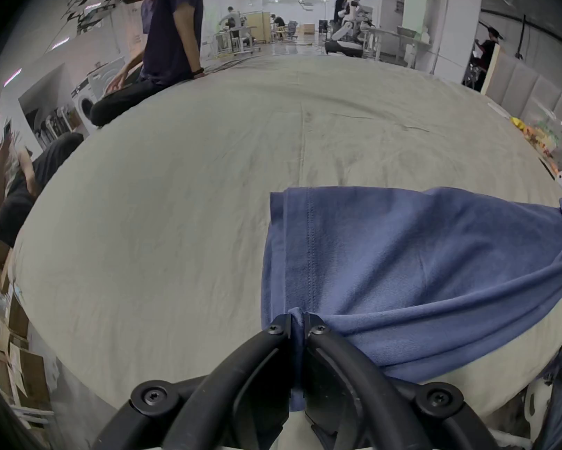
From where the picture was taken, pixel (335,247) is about 13.9 centimetres away.
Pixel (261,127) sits 25.1 centimetres from the camera.
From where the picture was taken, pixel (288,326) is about 8.9 centimetres away.
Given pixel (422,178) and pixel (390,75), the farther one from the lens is pixel (390,75).
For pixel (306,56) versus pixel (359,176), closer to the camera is pixel (359,176).
